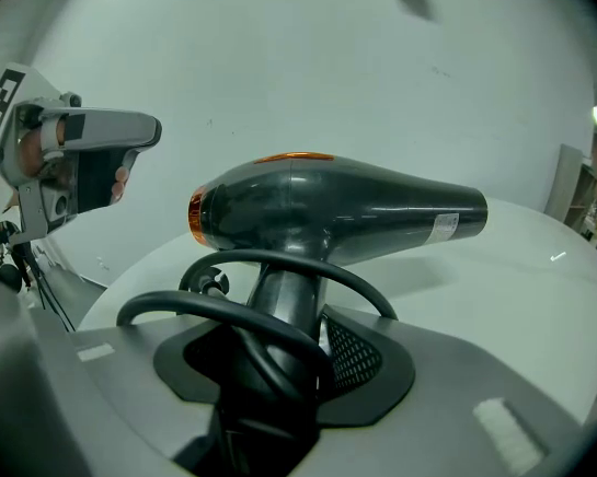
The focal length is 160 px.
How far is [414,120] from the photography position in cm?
29.8

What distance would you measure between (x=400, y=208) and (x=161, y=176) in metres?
0.589

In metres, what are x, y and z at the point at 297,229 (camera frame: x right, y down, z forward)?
(-0.001, -0.006, 0.102)

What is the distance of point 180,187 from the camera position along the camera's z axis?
41.3cm

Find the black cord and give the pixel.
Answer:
[260,258]

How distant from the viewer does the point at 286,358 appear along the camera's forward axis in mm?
82

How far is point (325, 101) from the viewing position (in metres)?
0.294

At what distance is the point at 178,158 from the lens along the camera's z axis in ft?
1.188

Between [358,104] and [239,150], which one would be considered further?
[239,150]

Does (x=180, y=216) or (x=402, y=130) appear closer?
(x=402, y=130)

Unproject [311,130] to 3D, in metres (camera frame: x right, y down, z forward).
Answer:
(0.033, -0.245, 0.333)

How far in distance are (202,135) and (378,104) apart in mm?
433

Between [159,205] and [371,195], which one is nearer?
[371,195]

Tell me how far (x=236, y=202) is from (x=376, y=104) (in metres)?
0.398

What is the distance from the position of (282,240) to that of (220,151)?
38.7 cm

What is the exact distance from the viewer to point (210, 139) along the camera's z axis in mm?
342

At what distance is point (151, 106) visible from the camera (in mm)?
270

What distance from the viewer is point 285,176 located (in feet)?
0.324
